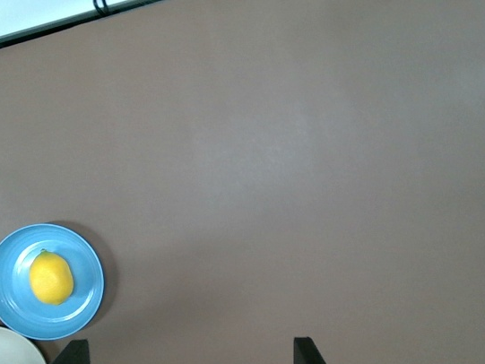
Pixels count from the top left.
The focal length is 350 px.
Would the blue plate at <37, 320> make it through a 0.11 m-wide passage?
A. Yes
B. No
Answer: B
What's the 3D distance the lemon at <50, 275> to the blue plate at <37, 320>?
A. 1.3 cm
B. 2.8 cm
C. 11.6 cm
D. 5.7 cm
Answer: C
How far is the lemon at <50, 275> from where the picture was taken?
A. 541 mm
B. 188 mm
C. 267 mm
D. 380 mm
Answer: A
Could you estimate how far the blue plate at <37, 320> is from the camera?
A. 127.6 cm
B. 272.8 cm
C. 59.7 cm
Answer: C
